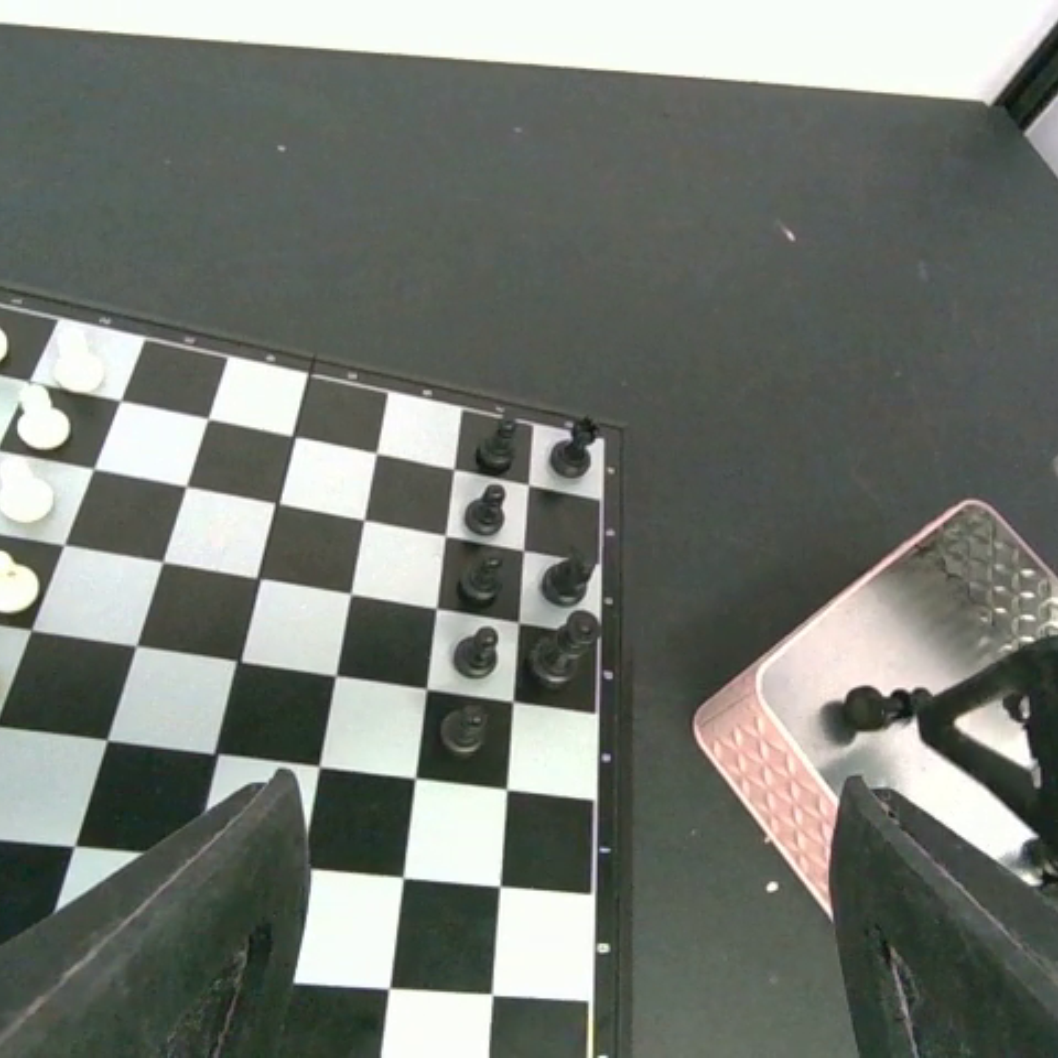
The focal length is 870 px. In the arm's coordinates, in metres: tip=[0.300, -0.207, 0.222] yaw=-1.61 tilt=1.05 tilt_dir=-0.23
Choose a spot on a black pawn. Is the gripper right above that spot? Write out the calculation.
Black pawn: pixel (556, 651)
Where the gripper would land: (364, 989)
Offset right in the image: about 0.051 m
Offset up in the image: about 0.108 m
Image right, in the arm's axes = (cos(yaw), sin(yaw)) = (cos(-1.61), sin(-1.61)) = (-0.039, -0.999)
Image up, in the arm's axes = (-sin(yaw), cos(yaw)) = (0.999, -0.039)
Move = offset right * image right + offset up * image up = 0.051 * (-0.039, -0.999) + 0.108 * (0.999, -0.039) = (0.106, -0.055) m
Goal = tip + move = (0.300, -0.207) + (0.106, -0.055) = (0.406, -0.262) m
Distance to move = sqrt(0.106^2 + (-0.055)^2) = 0.119 m
Lined up (within 0.02 m)? 0.119 >= 0.02, so no
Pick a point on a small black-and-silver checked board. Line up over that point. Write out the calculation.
Small black-and-silver checked board: pixel (252, 545)
Where the gripper would land: (364, 989)
Offset right in the image: about -0.059 m
Offset up in the image: about 0.139 m
Image right, in the arm's axes = (cos(yaw), sin(yaw)) = (cos(-1.61), sin(-1.61)) = (-0.039, -0.999)
Image up, in the arm's axes = (-sin(yaw), cos(yaw)) = (0.999, -0.039)
Move = offset right * image right + offset up * image up = -0.059 * (-0.039, -0.999) + 0.139 * (0.999, -0.039) = (0.141, 0.054) m
Goal = tip + move = (0.300, -0.207) + (0.141, 0.054) = (0.441, -0.153) m
Distance to move = sqrt(0.141^2 + 0.054^2) = 0.151 m
Lined up to begin with (within 0.02 m)? 0.151 >= 0.02, so no
